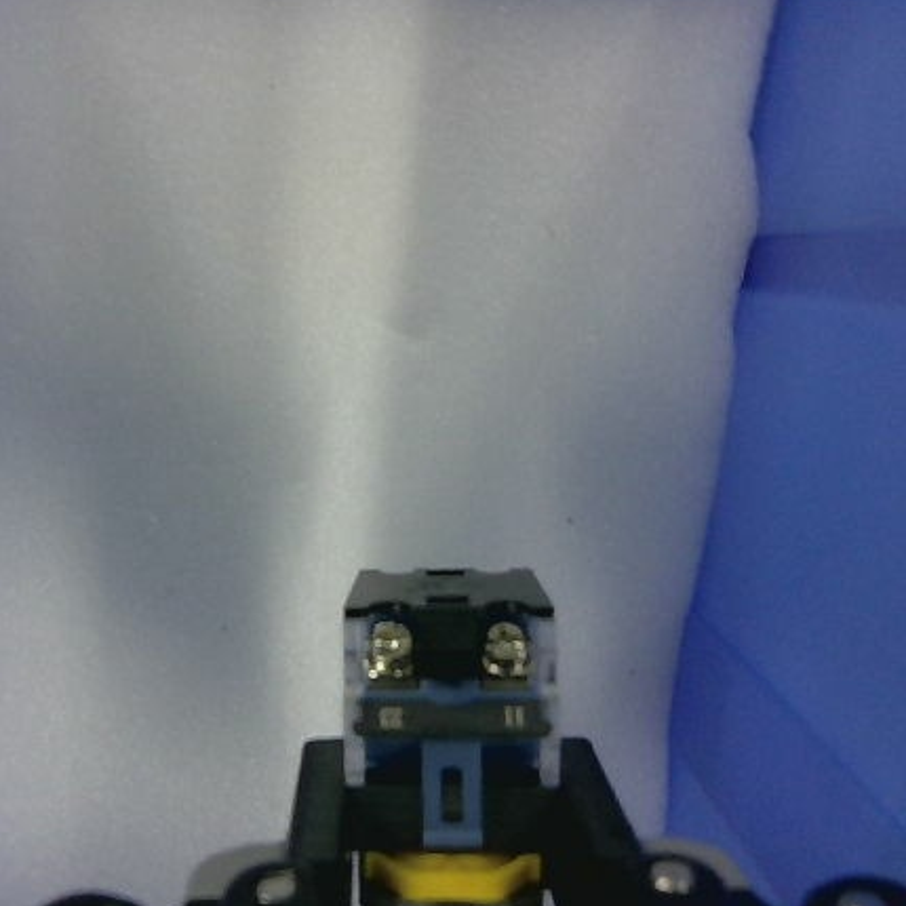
Relative to my fingers, the foam at 333,249 is on my left.
Ignoring sideways offset, the foam at 333,249 is ahead of the fingertips along the gripper's axis by 2.9 inches.
For the arm to point straight at the foam at 333,249, its up/down shift in the gripper's own frame is 3.7 inches up.
